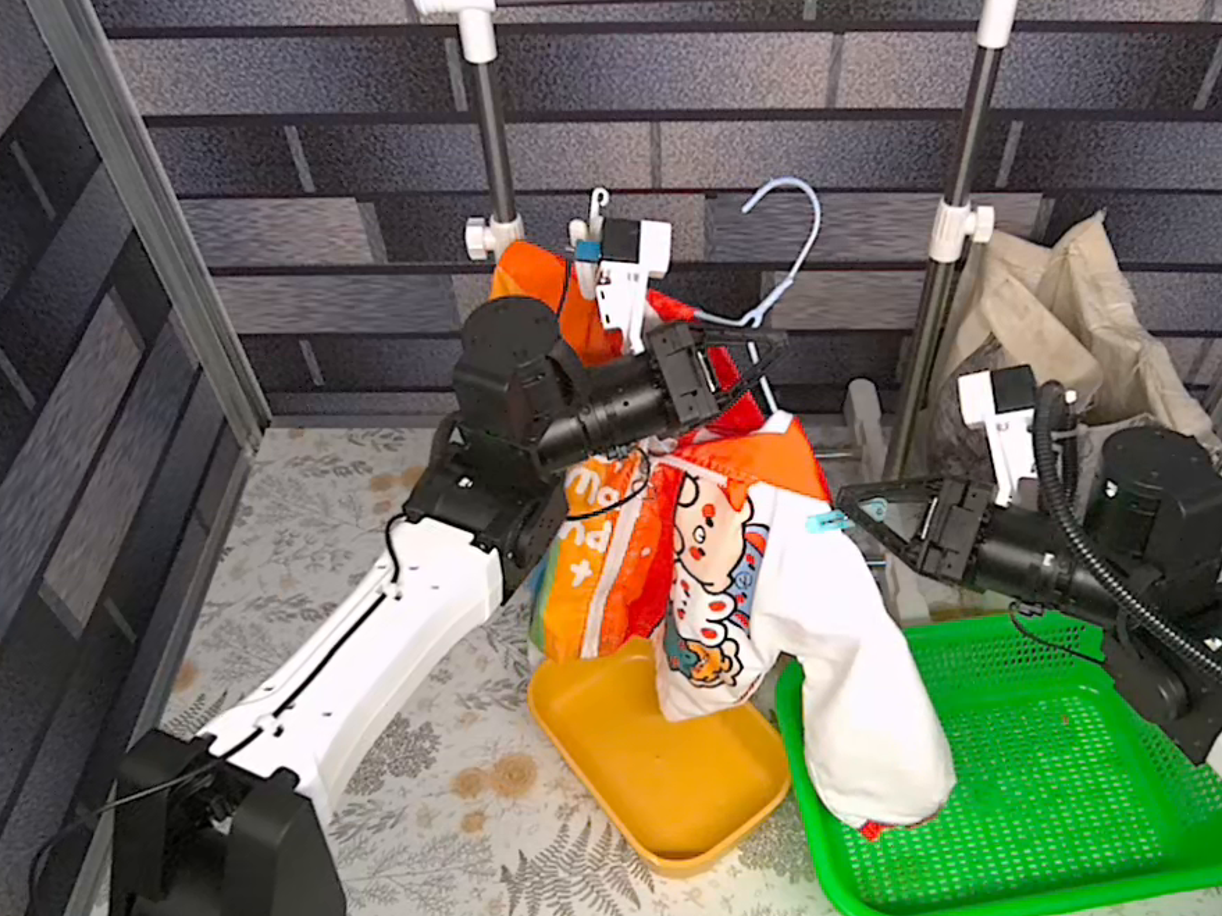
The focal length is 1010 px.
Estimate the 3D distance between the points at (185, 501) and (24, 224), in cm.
38.1
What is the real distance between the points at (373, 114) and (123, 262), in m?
0.291
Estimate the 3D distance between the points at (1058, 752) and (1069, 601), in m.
0.414
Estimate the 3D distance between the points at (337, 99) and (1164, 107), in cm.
79.4
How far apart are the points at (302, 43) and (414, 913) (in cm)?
77.9
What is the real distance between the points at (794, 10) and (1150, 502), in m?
0.602
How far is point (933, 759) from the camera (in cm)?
74.5
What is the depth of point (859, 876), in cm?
88.4
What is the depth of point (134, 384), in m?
1.015
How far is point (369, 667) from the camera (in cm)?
50.9
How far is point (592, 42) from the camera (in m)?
0.925
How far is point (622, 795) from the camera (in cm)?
94.3
